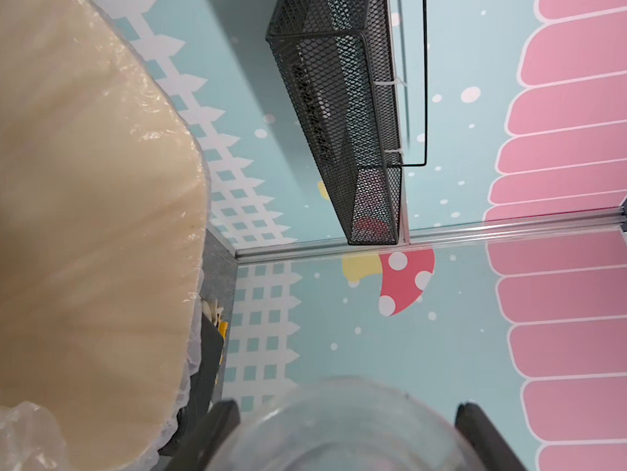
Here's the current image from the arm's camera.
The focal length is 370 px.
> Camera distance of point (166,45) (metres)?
0.504 m
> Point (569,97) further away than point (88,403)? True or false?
True
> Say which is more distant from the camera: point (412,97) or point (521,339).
Point (521,339)
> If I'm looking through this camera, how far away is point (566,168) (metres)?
0.716 m
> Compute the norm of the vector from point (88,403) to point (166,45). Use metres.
0.432 m
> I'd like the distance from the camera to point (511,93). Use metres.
0.563 m
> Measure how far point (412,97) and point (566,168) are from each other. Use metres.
0.403 m
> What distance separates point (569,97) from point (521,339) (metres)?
0.464 m
